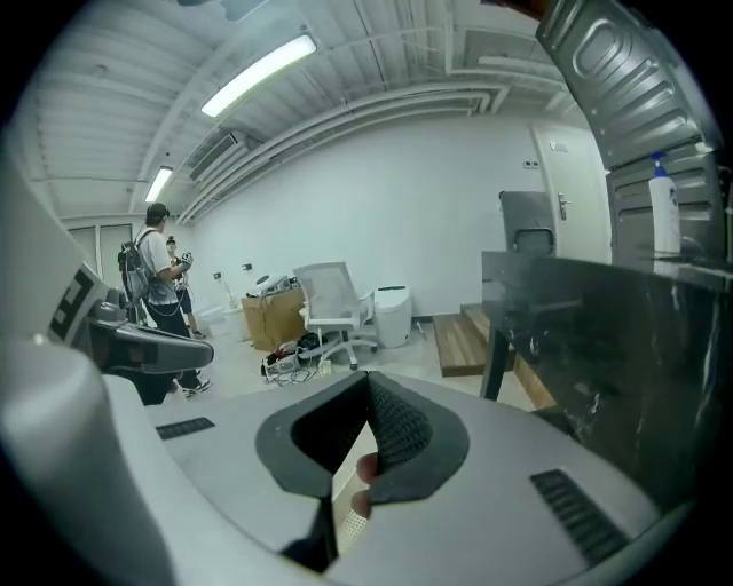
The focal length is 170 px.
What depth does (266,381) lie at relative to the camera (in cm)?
123.4

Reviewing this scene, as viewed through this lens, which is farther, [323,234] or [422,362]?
[323,234]

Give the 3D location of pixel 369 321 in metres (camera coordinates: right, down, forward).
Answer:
(0.025, 0.462, 2.263)

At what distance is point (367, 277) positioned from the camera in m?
2.100

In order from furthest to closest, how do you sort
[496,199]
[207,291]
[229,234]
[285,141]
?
[207,291] > [229,234] > [285,141] > [496,199]

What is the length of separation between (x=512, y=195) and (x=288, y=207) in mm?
2763

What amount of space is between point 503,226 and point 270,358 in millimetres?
2759

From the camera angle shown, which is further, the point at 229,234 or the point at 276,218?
the point at 229,234

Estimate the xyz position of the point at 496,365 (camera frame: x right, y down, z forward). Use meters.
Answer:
(0.316, 0.195, 0.345)

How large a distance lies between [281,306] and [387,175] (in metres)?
1.886

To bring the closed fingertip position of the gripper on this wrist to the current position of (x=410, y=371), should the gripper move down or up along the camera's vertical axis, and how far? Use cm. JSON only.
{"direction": "down", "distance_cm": 59.5}

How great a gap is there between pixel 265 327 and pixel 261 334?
129mm

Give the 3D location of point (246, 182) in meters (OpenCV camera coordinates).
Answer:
(-2.034, -1.750, 2.318)

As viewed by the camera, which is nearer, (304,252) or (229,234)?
(304,252)

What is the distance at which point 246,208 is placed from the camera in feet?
8.083

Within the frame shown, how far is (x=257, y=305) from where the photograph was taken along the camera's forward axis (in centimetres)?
165.9

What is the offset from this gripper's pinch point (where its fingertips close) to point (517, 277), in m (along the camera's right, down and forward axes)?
(0.237, -0.066, 0.111)

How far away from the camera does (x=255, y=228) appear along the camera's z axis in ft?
8.094

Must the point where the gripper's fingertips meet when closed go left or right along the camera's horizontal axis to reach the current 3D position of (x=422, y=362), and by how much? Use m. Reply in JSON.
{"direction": "right", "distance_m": 0.449}

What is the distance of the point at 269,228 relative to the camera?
2.384 metres

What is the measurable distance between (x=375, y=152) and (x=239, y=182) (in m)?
2.405

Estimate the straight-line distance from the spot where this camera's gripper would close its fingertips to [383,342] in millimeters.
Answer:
1587

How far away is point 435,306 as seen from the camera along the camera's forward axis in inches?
76.77

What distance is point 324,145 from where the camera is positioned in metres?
1.902

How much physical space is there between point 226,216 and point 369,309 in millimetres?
3321

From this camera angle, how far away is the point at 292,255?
2.347 m

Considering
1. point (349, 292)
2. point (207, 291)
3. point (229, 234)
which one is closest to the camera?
point (349, 292)
